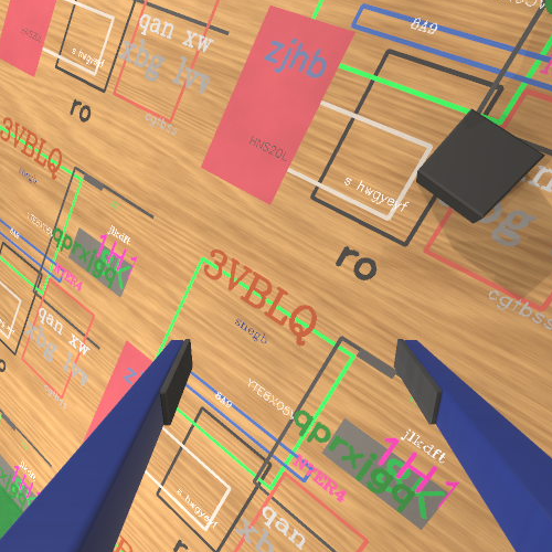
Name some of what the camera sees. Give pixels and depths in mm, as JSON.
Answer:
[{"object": "block", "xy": [476, 166], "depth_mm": 186}]

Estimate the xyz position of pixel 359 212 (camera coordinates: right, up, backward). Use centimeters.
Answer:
(6.0, 4.6, -24.1)

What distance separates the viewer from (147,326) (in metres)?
0.32

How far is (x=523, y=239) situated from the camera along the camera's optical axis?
20.6 cm

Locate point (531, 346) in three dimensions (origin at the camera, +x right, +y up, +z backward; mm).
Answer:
(159, -44, -207)

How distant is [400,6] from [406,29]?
0.02 meters

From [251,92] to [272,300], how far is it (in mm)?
169

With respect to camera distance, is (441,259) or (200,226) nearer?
(441,259)

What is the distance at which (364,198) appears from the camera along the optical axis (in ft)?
0.79

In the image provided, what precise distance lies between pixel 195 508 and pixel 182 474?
3.3 centimetres

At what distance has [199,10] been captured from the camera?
11.13 inches

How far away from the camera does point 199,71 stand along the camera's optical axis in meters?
0.28

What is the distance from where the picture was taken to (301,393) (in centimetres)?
26.3

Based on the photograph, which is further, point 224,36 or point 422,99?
point 224,36

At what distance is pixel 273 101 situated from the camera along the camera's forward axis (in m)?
0.26

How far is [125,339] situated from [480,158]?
1.071ft

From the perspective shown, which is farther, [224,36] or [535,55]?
[224,36]

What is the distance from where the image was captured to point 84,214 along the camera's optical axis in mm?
342
